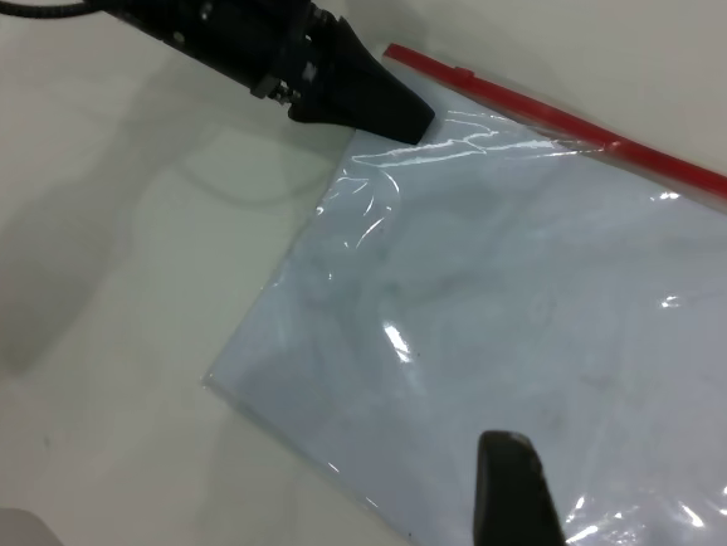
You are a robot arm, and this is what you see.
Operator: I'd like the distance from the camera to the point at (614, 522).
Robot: 13.5 inches.
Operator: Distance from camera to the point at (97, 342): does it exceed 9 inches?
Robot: Yes.
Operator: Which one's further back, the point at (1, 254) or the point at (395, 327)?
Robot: The point at (1, 254).
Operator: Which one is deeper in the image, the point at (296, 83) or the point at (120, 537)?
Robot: The point at (120, 537).
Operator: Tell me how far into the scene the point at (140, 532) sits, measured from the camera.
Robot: 17.0 inches.
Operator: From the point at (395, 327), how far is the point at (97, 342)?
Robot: 8.1 inches.
